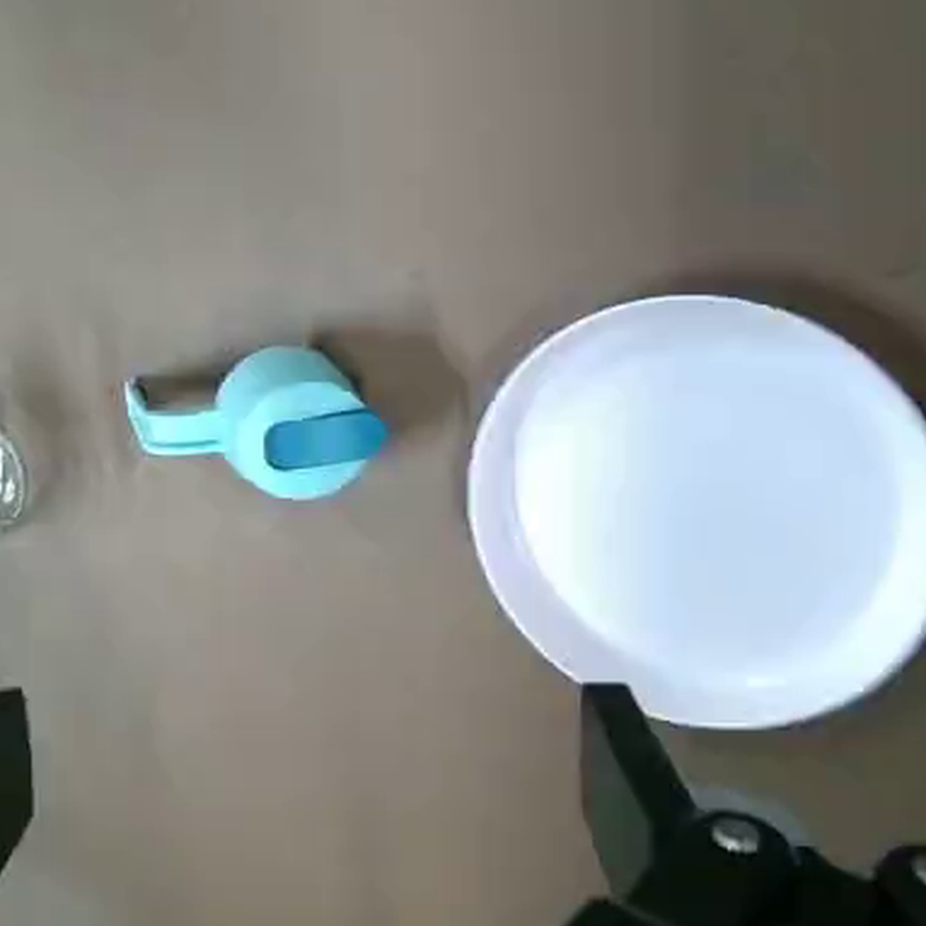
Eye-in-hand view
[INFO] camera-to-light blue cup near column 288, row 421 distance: 0.39 meters
